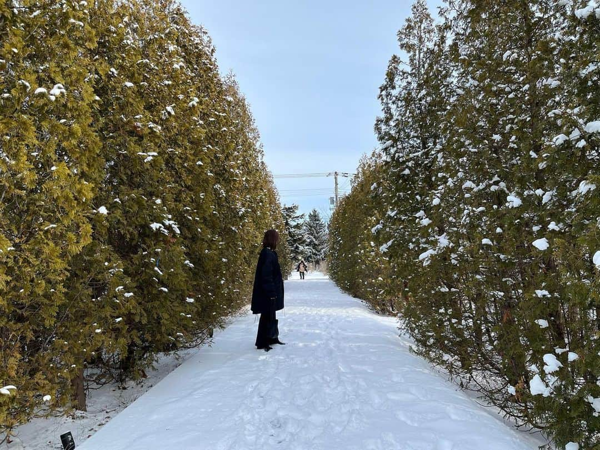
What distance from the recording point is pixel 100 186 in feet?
13.6

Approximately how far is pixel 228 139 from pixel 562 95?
6.79 metres

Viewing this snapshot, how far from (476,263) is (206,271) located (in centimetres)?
464

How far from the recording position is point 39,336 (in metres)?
3.41

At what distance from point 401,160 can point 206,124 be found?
4232 mm

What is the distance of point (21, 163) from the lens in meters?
2.60

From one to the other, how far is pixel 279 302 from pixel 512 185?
4025 mm

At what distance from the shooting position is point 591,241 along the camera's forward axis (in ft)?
6.99

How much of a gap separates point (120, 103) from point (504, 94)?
14.9ft

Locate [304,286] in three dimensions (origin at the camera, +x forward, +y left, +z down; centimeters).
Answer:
(2359, -33, 423)

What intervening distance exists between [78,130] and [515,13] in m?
4.69

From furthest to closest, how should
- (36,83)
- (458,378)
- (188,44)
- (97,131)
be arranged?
(188,44) > (458,378) > (97,131) > (36,83)

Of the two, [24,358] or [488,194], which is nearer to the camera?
[24,358]

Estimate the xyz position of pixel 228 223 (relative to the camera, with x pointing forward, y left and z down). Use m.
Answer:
(7.86, 1.65, -0.04)

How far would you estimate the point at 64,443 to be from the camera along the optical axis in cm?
300

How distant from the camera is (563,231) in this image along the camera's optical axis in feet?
9.23

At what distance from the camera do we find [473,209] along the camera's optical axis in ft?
12.9

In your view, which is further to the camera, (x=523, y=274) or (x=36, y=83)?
(x=523, y=274)

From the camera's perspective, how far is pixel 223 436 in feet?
9.52

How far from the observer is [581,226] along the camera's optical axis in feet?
7.92

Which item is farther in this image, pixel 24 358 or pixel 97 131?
pixel 97 131

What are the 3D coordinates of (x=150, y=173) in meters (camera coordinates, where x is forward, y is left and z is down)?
(4.62, 2.01, -0.69)

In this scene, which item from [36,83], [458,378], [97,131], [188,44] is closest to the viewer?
[36,83]
